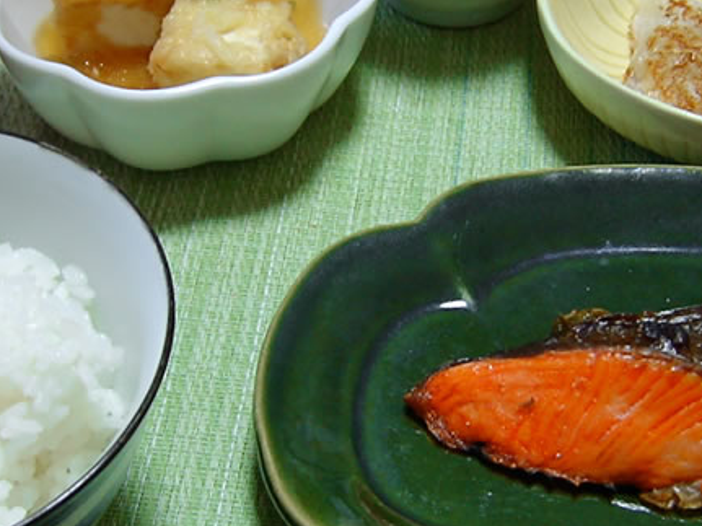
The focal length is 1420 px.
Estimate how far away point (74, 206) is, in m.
0.319
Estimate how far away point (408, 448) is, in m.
0.327
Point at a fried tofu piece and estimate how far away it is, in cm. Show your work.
Pixel: (223, 39)
Edge pixels: (150, 52), (297, 30)
Size in pixels = √((297 − 150)² + (52 − 30)²) = 149 px
True size ≈ 3.9 cm
Depth = focal length × true size ÷ size in pixels = 1420 × 3.9 ÷ 149 = 37.2 cm
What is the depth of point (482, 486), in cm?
32.2
